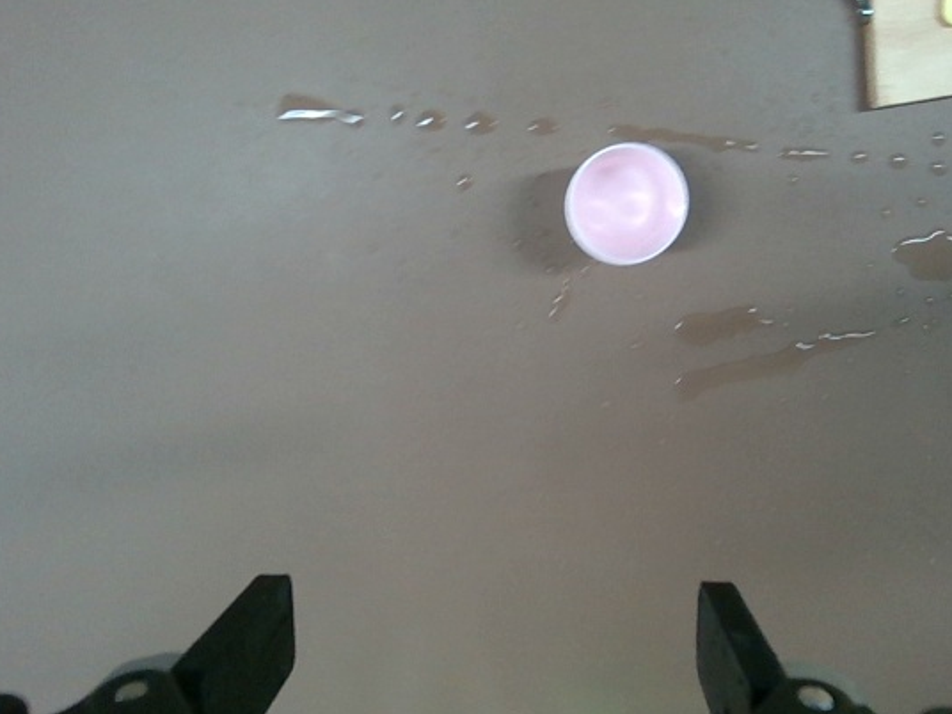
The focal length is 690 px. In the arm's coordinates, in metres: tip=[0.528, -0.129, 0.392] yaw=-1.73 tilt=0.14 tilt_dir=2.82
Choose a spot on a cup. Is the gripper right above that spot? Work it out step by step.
Cup: pixel (627, 203)
Spot straight below the gripper: (538, 325)
Error right in the picture: about 0.066 m
Error up in the picture: about 0.095 m
Picture right, in the arm's axes = (cos(yaw), sin(yaw)) = (cos(-1.73), sin(-1.73)) = (-0.159, -0.987)
Picture up, in the arm's axes = (-sin(yaw), cos(yaw)) = (0.987, -0.159)
Move = error right * picture right + error up * picture up = 0.066 * (-0.159, -0.987) + 0.095 * (0.987, -0.159) = (0.083, -0.080) m
Goal = tip + move = (0.528, -0.129) + (0.083, -0.080) = (0.611, -0.209) m
Length of the move = sqrt(0.083^2 + (-0.080)^2) = 0.115 m
Lined up (within 0.02 m)? 0.115 >= 0.02, so no
